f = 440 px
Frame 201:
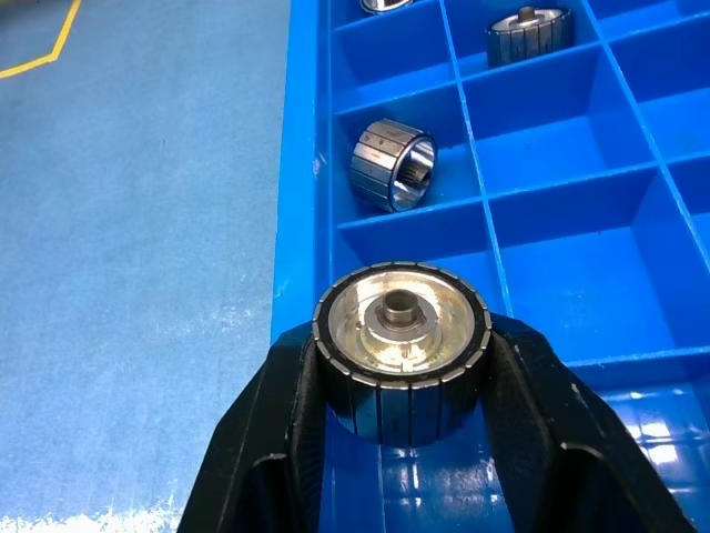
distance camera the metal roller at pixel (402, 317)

about 9.0 cm

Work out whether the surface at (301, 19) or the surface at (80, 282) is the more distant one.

the surface at (80, 282)

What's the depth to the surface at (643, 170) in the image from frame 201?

about 12.9 cm

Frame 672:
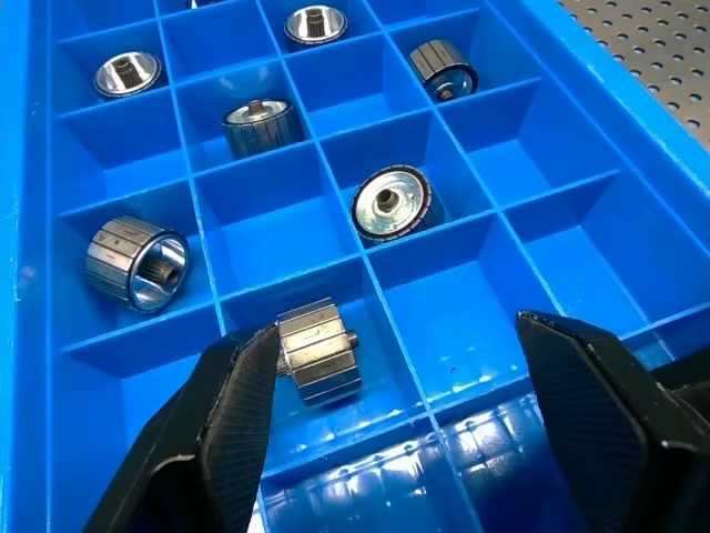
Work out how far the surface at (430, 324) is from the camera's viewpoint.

about 17.1 cm

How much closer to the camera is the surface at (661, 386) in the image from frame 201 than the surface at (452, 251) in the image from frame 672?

4.2 cm

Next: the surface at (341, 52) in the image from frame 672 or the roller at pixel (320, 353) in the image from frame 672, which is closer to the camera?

the roller at pixel (320, 353) in the image from frame 672

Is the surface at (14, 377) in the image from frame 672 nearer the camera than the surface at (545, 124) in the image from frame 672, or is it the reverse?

the surface at (14, 377) in the image from frame 672

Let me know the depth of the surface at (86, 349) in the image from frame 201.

about 21.2 cm

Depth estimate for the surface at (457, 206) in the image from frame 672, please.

about 18.6 cm

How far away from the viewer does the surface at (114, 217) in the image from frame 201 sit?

about 24.9 cm

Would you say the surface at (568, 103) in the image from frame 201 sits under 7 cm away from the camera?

no

